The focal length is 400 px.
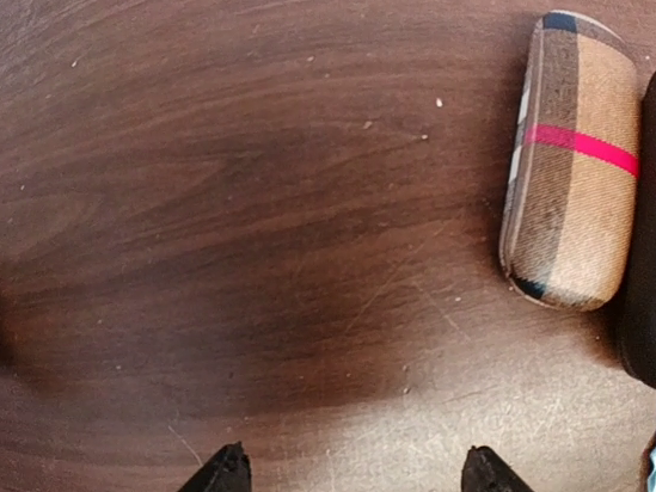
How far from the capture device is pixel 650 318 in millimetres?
121

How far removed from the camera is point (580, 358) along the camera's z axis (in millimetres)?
171

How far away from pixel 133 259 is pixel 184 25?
14.2 centimetres

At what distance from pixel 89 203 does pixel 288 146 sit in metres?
0.119

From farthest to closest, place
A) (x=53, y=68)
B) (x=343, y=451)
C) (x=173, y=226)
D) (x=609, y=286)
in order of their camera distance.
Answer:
(x=53, y=68) → (x=173, y=226) → (x=343, y=451) → (x=609, y=286)

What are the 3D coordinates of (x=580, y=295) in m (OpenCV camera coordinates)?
(0.105, 0.020, 0.144)

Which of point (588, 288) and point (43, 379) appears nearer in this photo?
point (588, 288)

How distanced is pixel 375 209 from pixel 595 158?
0.342 feet

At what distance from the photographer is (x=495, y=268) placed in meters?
0.180

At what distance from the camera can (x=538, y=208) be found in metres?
0.149

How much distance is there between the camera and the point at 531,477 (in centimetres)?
16.5

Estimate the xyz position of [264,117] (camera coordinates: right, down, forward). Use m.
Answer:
(-0.033, -0.066, 0.198)

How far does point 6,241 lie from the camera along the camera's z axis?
20.3 cm

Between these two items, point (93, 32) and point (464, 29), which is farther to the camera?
point (93, 32)

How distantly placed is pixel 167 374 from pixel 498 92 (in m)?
0.226

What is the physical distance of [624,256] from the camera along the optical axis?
14.2 cm

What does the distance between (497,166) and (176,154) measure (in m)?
0.165

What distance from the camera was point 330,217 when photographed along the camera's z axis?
0.189m

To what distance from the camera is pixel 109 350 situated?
190mm

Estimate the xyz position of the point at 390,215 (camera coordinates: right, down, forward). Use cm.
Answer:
(2.9, -1.4, 18.7)

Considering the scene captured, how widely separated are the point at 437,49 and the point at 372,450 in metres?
0.210

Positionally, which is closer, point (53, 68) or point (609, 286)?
point (609, 286)

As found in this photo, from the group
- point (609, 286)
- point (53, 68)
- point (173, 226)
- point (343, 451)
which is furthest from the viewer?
point (53, 68)
